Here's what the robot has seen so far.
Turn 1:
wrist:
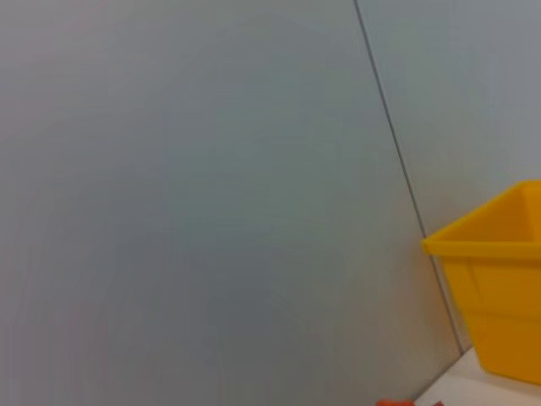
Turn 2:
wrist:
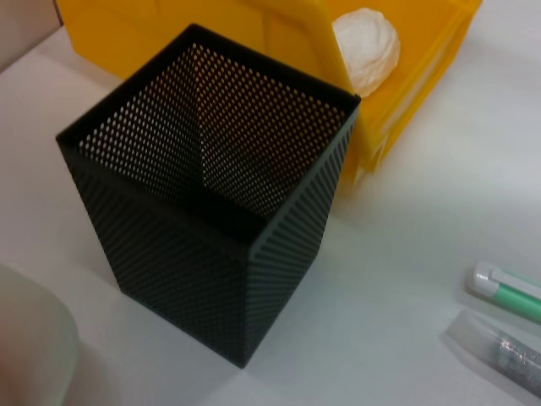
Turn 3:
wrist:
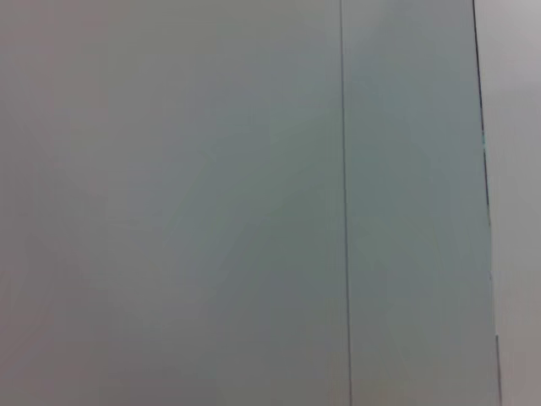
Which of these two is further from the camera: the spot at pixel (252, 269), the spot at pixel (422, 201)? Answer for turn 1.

The spot at pixel (422, 201)

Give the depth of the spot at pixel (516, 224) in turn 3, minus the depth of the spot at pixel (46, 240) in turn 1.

59.3 cm

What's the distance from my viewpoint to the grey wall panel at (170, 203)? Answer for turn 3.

Roughly 43.2 cm

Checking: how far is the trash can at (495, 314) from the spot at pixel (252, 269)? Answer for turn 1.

Roughly 18.3 cm

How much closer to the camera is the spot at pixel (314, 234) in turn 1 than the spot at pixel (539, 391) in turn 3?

45.0 cm

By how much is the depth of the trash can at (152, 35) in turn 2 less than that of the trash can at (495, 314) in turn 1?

11.0 cm

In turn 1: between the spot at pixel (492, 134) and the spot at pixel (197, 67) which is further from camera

The spot at pixel (492, 134)

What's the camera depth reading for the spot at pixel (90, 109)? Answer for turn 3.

Roughly 40.0 cm

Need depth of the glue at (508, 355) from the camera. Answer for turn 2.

Roughly 23.2 cm

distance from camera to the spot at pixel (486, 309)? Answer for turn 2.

Roughly 25.1 cm

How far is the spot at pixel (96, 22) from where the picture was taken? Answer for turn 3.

Roughly 41.5 cm

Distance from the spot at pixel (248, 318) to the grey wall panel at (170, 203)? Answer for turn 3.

Roughly 12.4 cm

